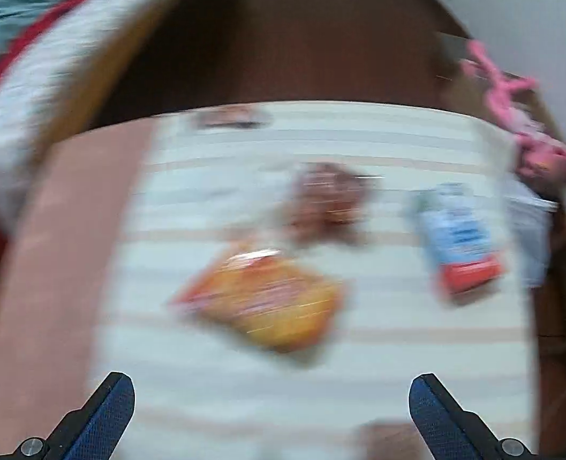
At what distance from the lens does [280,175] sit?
31.6 cm

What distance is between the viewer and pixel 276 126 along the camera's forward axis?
0.351 m

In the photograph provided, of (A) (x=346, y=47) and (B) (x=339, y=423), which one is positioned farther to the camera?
(A) (x=346, y=47)

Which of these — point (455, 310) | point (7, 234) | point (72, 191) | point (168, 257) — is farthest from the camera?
point (7, 234)

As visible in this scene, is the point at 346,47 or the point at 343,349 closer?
the point at 343,349

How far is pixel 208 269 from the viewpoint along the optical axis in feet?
0.877

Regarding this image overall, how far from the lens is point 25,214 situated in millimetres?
343

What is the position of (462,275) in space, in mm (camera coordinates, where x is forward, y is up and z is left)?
(219, -30, -134)

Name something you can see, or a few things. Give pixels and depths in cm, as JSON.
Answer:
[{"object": "brown wrapper", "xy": [327, 207], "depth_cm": 25.7}, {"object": "orange snack packet", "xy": [263, 301], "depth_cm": 22.6}, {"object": "striped bedding", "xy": [381, 346], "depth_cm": 23.0}]

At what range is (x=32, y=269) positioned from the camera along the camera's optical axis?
0.298m

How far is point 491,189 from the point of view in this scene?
291 millimetres

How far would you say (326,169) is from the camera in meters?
0.269

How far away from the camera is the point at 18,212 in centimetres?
44.6

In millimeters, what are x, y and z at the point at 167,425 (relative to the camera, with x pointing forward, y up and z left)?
(213, -149, 90)

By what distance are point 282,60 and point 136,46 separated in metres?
0.569

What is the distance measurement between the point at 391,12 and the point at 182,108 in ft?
3.985

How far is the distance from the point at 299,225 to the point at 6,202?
0.525 meters

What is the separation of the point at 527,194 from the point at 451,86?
1.395 ft
